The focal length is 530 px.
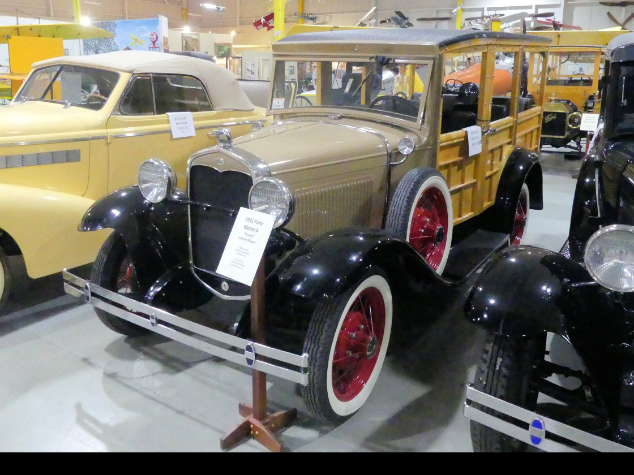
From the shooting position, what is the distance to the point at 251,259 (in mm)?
2181

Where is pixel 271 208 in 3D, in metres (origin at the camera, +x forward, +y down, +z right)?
(2.29, -0.12, -0.19)

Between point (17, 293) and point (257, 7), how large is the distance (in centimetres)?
2544

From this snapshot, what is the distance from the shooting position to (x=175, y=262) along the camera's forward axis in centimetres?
308

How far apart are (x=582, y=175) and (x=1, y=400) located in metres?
3.73

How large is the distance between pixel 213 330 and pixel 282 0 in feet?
31.5

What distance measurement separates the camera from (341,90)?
3.62m

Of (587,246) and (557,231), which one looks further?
(557,231)

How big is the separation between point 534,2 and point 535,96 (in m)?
14.6

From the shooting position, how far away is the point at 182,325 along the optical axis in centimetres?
239

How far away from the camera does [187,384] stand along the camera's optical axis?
9.53 ft

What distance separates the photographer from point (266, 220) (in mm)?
2153

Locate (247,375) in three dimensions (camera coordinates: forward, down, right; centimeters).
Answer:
(300, 78, -39)

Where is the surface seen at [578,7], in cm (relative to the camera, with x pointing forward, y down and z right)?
(1731, -758, 859)

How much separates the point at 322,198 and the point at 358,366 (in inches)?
36.1

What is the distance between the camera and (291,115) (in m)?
3.75

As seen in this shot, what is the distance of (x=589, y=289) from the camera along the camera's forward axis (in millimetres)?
1932

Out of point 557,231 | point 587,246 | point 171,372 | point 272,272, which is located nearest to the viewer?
point 587,246

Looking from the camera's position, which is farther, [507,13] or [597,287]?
[507,13]

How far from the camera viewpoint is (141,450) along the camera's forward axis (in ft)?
7.85

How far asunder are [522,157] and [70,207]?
3.58 meters

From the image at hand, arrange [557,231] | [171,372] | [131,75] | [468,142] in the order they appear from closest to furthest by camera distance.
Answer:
[171,372] < [468,142] < [131,75] < [557,231]

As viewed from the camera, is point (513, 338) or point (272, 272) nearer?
point (513, 338)
